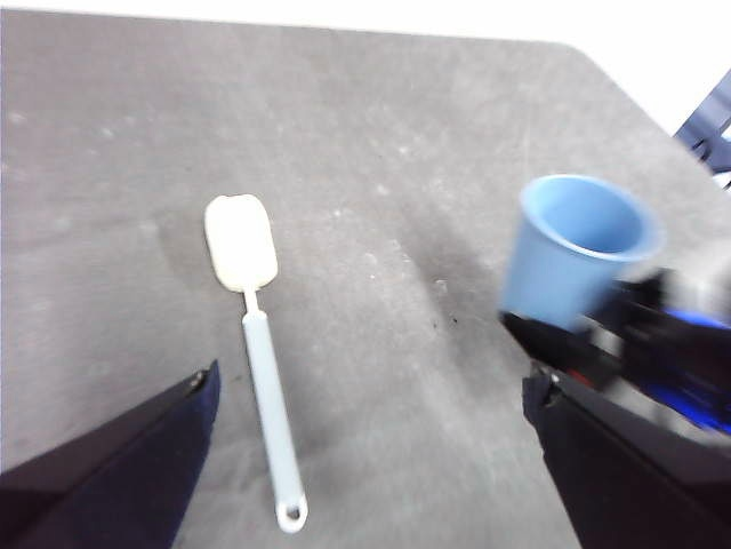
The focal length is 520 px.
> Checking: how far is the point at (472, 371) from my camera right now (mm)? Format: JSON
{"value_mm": 479}
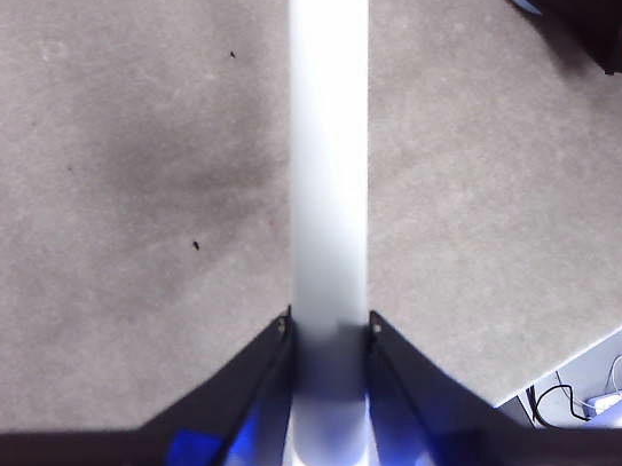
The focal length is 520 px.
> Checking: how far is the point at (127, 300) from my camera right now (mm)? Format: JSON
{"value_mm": 273}
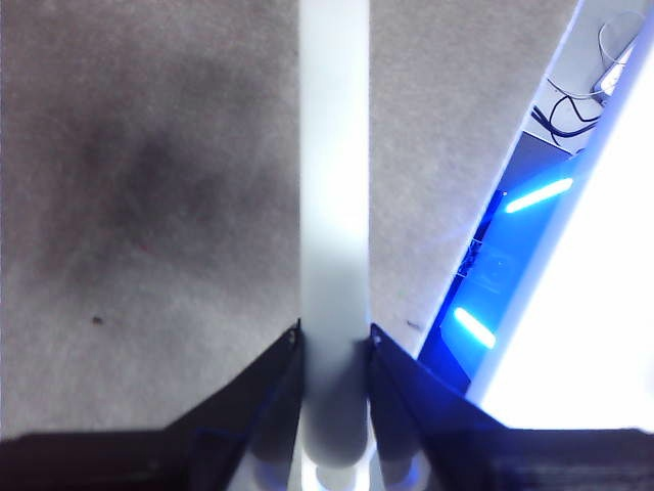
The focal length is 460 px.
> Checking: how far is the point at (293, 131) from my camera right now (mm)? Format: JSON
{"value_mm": 234}
